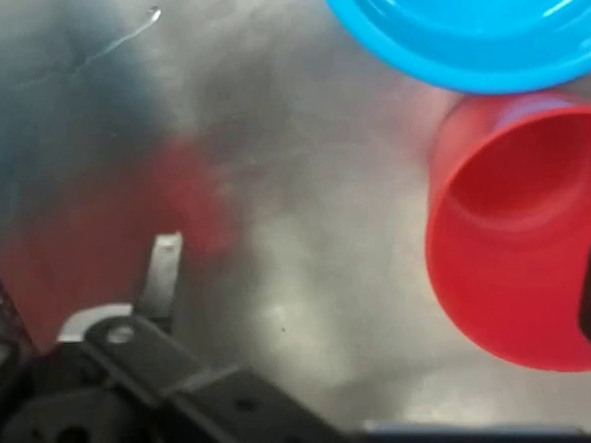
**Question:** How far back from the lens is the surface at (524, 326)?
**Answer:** About 0.229 meters from the camera.

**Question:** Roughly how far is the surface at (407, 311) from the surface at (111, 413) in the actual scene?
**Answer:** It comes to 0.205 meters.

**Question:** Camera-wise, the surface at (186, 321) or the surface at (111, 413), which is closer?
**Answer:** That would be the surface at (111, 413).

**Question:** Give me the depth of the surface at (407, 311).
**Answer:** Maybe 0.305 meters.

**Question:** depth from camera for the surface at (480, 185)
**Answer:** 0.273 meters or so.

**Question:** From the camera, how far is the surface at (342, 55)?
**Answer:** Estimated at 0.264 meters.

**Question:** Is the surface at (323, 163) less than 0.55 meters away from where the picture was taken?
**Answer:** Yes

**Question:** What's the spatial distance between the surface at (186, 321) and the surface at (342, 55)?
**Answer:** That's roughly 0.128 meters.

